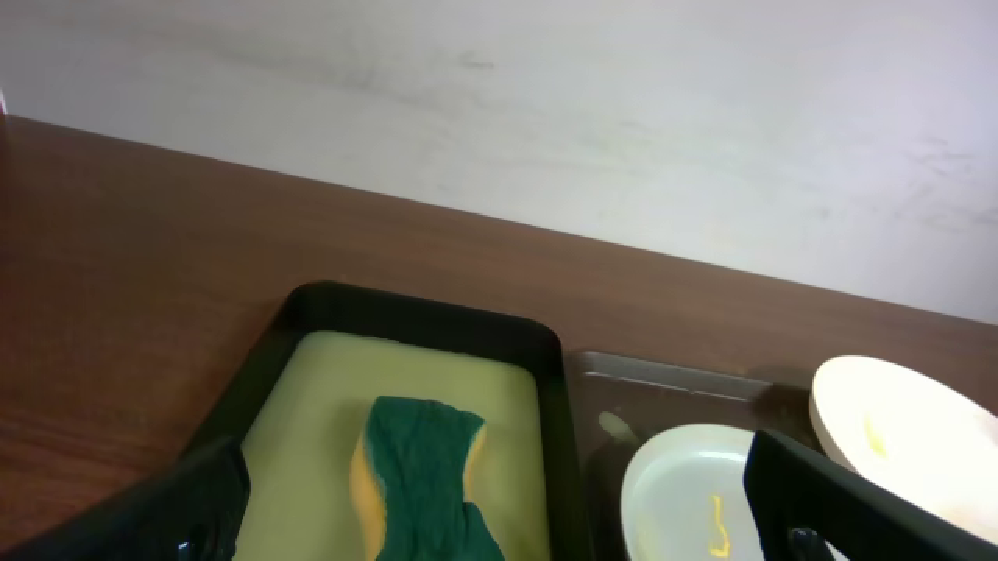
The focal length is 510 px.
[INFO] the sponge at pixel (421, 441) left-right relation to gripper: left
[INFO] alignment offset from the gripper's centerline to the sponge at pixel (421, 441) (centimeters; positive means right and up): -4, -12
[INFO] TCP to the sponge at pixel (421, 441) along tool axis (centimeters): 13
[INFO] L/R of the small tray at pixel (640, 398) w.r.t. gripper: right
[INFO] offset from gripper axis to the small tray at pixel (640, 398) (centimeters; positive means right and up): 11, -18
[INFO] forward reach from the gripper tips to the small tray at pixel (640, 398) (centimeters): 24
